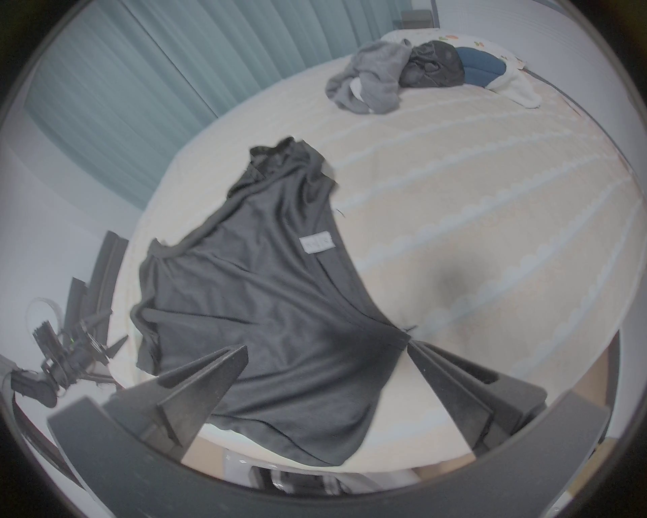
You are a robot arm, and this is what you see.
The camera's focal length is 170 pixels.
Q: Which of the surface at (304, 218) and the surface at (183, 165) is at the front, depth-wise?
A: The surface at (304, 218)
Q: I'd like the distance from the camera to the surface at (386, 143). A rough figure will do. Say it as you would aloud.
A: Two hundred twenty millimetres
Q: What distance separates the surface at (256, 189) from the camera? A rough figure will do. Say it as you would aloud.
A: Two hundred sixty-four millimetres
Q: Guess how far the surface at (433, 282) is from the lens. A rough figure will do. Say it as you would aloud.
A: One hundred forty-one millimetres
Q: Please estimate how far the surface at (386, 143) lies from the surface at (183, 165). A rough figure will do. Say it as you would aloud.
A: Eight hundred ninety-three millimetres
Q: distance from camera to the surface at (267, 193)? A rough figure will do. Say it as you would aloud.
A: Two hundred fifty-five millimetres
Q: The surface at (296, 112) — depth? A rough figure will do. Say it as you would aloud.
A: Three hundred seventy-seven millimetres
